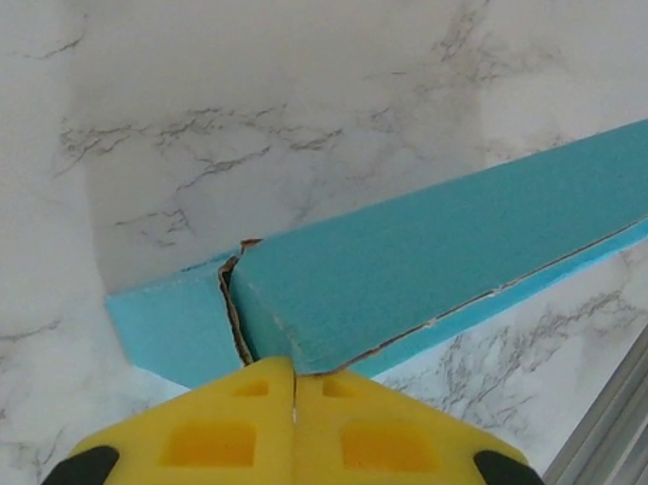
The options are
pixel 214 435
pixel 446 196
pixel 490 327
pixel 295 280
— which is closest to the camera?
pixel 214 435

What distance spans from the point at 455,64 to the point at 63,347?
0.242m

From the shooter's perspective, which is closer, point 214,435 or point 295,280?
point 214,435

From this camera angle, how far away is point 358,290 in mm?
108

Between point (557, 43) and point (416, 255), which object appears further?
point (557, 43)

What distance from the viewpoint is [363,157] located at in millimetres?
270

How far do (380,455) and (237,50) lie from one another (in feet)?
0.683

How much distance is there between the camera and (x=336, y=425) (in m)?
0.071

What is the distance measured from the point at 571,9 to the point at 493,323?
8.67 inches

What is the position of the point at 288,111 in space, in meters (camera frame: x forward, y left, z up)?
(0.252, 0.016, 0.060)

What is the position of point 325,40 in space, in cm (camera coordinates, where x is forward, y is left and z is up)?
(26.7, -0.1, 9.8)

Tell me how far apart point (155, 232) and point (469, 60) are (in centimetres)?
20.2

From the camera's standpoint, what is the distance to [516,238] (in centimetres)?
12.8

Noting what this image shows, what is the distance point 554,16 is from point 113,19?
0.277m

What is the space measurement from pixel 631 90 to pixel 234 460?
0.406 meters

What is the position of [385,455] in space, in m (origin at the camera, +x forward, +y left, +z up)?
(0.074, -0.008, -0.028)

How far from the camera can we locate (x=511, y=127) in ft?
1.061

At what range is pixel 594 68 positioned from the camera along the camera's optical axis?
14.55 inches

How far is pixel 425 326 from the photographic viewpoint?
10.4 cm

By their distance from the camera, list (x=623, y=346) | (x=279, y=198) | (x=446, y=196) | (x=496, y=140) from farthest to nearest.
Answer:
(x=623, y=346) > (x=496, y=140) > (x=279, y=198) > (x=446, y=196)

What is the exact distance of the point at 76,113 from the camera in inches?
8.10

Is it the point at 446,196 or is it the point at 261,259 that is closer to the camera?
the point at 261,259

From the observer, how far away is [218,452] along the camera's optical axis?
0.073 m
